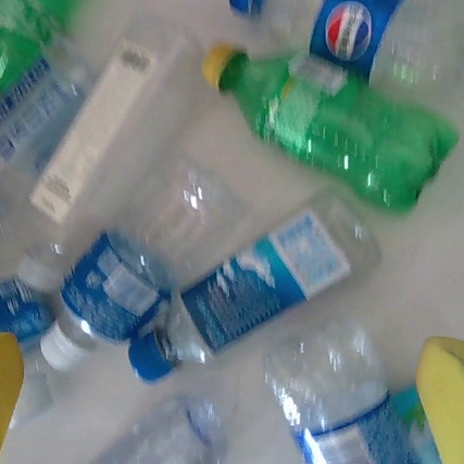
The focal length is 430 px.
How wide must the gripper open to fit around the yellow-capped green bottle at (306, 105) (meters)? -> Best guess: 0.056 metres.
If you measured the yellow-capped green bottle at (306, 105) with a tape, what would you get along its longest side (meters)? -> I'd guess 0.156 metres.
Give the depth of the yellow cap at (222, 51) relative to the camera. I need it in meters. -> The camera is 0.278 metres from the yellow cap at (222, 51).
